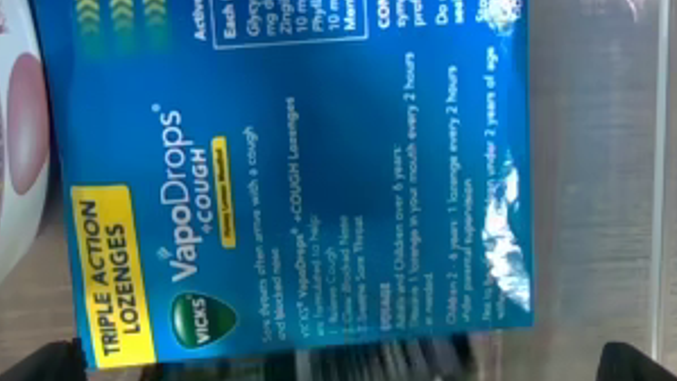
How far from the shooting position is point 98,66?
11.2 centimetres

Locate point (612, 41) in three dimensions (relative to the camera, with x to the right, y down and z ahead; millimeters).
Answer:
(58, -31, 152)

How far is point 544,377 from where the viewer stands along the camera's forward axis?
0.174 meters

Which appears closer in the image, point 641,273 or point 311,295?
point 311,295

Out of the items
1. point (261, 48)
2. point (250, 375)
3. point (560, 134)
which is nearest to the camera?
point (261, 48)

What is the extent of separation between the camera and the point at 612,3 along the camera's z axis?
0.150 metres

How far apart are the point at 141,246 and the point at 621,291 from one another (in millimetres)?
109

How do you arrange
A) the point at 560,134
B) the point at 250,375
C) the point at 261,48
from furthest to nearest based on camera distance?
the point at 560,134 > the point at 250,375 > the point at 261,48

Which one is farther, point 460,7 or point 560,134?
point 560,134

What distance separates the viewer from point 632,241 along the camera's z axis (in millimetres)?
166

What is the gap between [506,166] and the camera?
0.124m

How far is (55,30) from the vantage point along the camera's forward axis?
0.110 meters

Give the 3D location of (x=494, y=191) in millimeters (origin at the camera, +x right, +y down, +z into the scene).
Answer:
(26, 0, 125)

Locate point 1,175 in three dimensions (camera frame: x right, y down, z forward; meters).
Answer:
(-0.045, -0.002, 0.100)

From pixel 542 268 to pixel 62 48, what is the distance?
0.111 metres

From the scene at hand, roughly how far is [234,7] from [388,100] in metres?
0.028

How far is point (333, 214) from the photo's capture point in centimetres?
12.3

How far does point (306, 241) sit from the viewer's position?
4.88 inches

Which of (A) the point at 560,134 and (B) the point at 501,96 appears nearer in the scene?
(B) the point at 501,96

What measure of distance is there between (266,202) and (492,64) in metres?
0.043

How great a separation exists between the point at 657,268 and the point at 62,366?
5.16 inches

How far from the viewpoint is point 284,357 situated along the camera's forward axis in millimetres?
134
